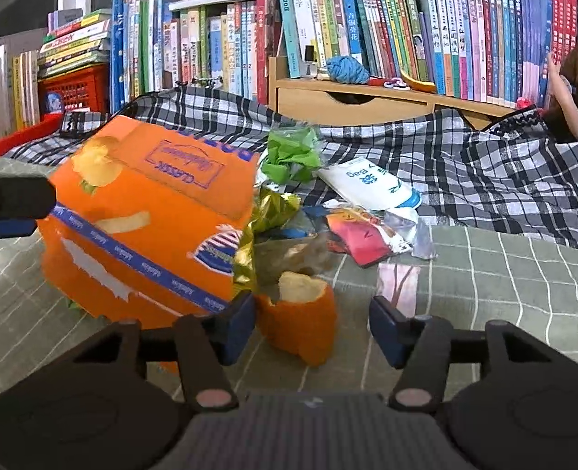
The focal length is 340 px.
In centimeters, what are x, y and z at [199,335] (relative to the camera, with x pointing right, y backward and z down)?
(-2.3, -8.3, 2.6)

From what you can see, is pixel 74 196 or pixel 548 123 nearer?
pixel 74 196

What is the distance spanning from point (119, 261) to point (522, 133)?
0.495 meters

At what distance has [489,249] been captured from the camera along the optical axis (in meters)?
0.235

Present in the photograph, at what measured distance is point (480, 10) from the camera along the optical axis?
0.371 meters

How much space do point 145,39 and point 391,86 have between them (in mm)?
474

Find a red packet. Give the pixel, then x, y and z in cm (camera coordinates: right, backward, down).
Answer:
(359, 237), at (4.9, -23.7, 0.2)

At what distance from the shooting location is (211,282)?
153mm

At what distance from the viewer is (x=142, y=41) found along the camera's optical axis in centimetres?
55.3

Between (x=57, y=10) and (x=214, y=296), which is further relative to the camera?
(x=57, y=10)

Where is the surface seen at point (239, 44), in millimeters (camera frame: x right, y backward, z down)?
(-92, -527, -330)

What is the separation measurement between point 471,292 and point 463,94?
1.221 feet

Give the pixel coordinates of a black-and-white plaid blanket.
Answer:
(479, 172)

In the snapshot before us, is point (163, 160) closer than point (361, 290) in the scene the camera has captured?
Yes

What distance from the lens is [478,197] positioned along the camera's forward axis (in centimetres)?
33.0

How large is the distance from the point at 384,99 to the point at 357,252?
33.8 centimetres

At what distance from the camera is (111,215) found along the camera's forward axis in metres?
0.161

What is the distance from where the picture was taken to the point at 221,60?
1.864 feet

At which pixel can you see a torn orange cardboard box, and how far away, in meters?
[149,218], 0.162 meters

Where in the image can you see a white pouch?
(369, 183)

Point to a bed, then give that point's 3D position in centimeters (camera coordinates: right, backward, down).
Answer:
(525, 292), at (16.3, -19.4, 4.2)

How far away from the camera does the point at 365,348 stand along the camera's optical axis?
0.179m

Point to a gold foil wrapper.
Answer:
(268, 218)
